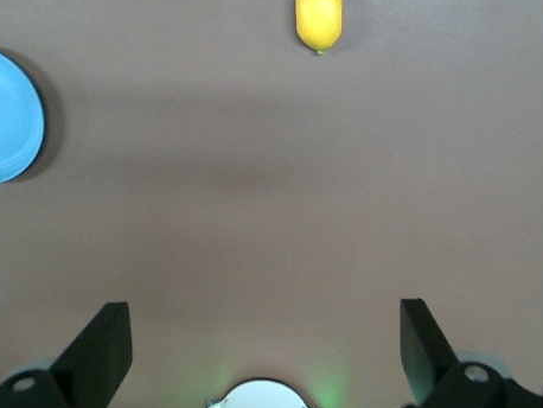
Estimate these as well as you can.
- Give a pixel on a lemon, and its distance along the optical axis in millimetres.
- (319,13), 548 millimetres
